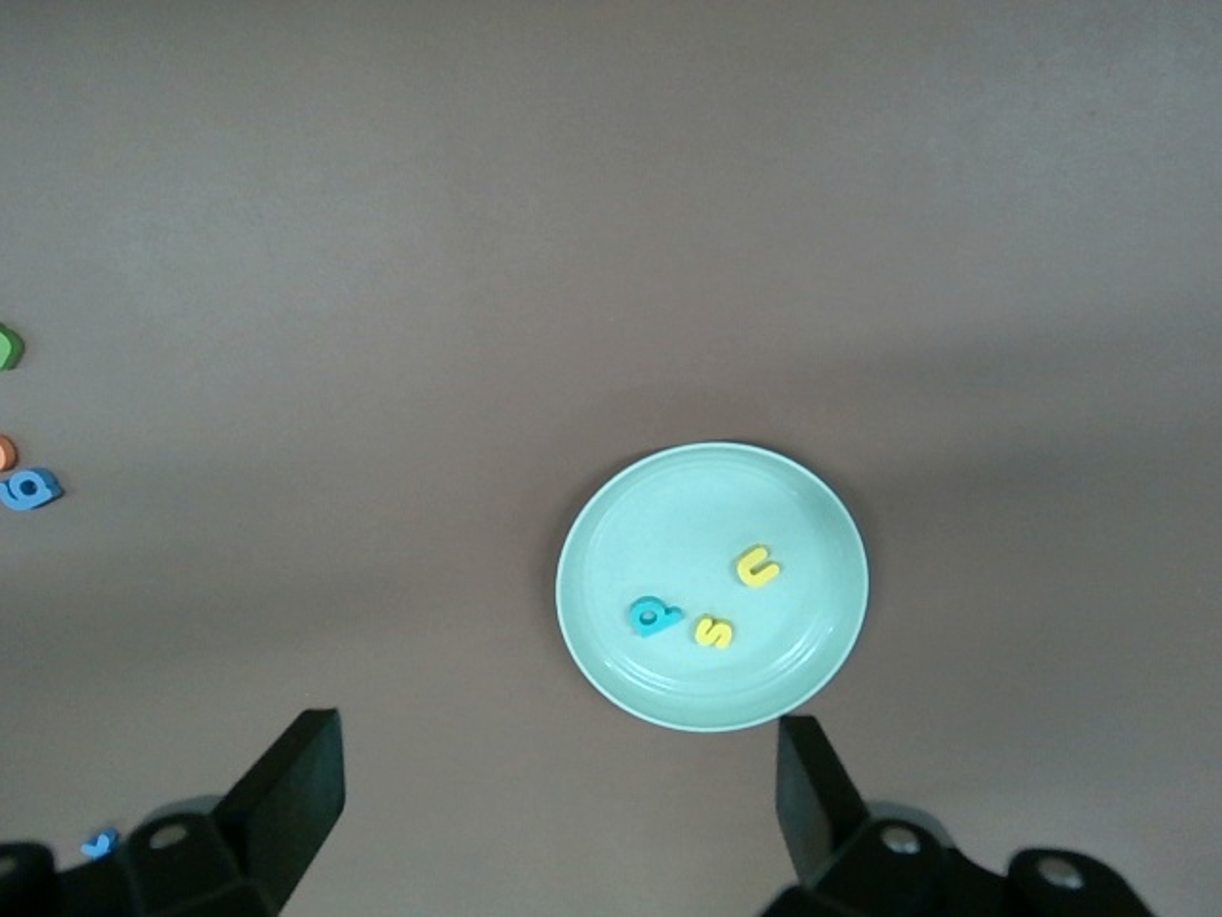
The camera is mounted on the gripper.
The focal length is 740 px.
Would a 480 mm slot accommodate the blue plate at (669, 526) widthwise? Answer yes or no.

yes

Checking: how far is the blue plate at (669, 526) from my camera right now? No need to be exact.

0.48 m

